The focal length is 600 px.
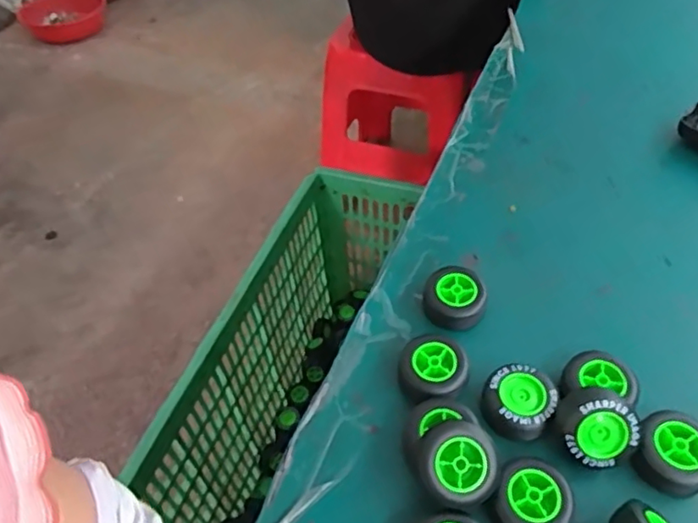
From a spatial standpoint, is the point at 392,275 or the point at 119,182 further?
the point at 119,182

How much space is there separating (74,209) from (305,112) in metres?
0.685

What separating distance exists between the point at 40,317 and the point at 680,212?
4.139ft

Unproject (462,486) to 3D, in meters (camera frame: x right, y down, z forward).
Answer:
(0.067, 0.132, 0.354)

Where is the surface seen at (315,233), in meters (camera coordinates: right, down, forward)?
(-0.059, -0.050, 1.062)

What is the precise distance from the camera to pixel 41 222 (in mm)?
1533

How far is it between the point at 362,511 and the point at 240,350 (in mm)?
530

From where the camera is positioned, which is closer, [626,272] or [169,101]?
[626,272]

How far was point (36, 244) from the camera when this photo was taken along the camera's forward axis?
149.1 cm

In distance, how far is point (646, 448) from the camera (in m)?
0.371

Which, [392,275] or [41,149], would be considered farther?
[41,149]

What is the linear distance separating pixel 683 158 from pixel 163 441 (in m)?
0.658

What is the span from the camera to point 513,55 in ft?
2.275

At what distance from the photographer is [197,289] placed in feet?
4.380

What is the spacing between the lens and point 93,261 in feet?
4.714

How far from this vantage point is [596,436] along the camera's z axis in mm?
373

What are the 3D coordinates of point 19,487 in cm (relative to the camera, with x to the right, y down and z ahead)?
(-13.3, 9.1, 24.9)

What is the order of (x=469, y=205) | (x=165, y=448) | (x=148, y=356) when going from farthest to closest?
(x=148, y=356) > (x=165, y=448) > (x=469, y=205)

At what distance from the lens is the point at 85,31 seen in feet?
7.208

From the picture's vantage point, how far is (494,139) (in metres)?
0.603

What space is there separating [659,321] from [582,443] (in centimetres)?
14.0

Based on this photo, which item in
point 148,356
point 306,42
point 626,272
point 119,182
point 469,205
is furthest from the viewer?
point 306,42

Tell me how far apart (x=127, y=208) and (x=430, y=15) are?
968 mm
